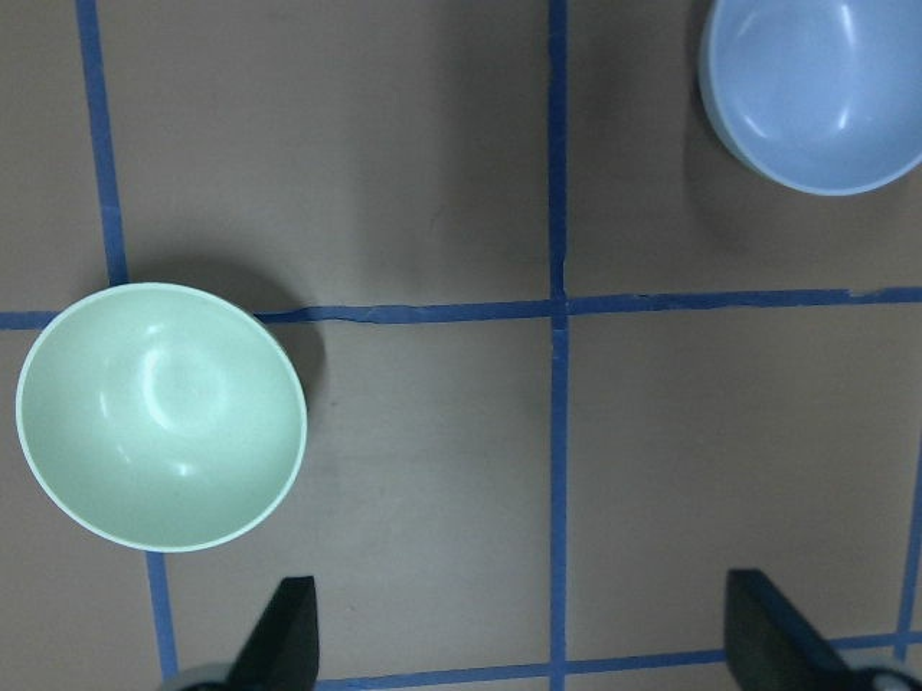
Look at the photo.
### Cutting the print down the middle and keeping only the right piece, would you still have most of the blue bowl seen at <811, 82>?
yes

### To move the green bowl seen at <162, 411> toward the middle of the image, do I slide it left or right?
right

